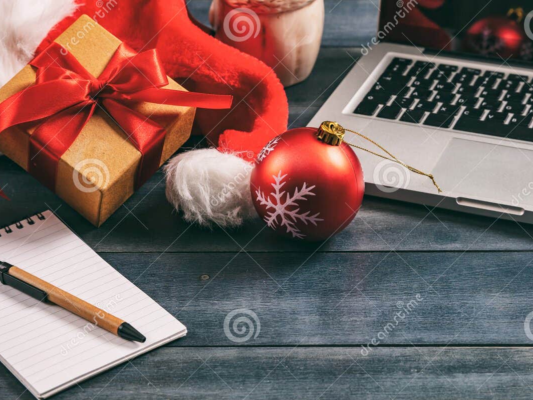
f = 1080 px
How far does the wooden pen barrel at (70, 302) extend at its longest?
Approximately 8.8 cm
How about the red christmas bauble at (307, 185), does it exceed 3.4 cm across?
Yes
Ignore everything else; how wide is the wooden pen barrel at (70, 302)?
Approximately 1.0 cm
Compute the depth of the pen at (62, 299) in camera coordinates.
Approximately 76.9 cm
